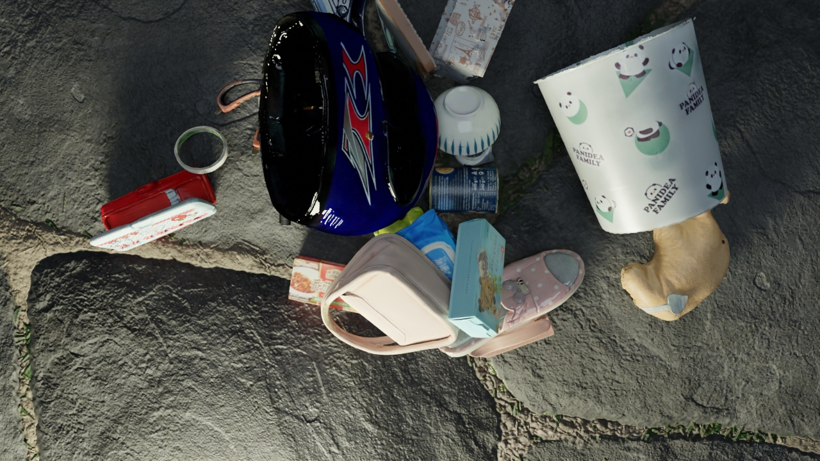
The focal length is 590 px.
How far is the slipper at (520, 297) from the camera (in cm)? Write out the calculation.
Edge pixels: (440, 350), (582, 260)
True span across the view ≈ 27.3 cm
Span in pixels = sqrt((582 - 440)^2 + (350 - 260)^2) = 168 px
Distance = focal length * true span / span in pixels = 590 * 27.3 / 168 = 95.9 cm
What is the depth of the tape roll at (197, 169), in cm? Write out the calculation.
Edge pixels: (173, 150), (227, 150)
True span across the view ≈ 9.1 cm
Span in pixels = 227 - 173 = 54 px
Distance = focal length * true span / span in pixels = 590 * 9.1 / 54 = 99.4 cm
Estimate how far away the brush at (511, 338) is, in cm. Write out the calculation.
Edge pixels: (471, 356), (550, 322)
True span across the view ≈ 14.4 cm
Span in pixels = sqrt((550 - 471)^2 + (356 - 322)^2) = 86 px
Distance = focal length * true span / span in pixels = 590 * 14.4 / 86 = 98.8 cm
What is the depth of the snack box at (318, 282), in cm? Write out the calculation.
Edge pixels: (288, 297), (355, 310)
True span across the view ≈ 11.7 cm
Span in pixels = sqrt((355 - 288)^2 + (310 - 297)^2) = 68 px
Distance = focal length * true span / span in pixels = 590 * 11.7 / 68 = 101.5 cm
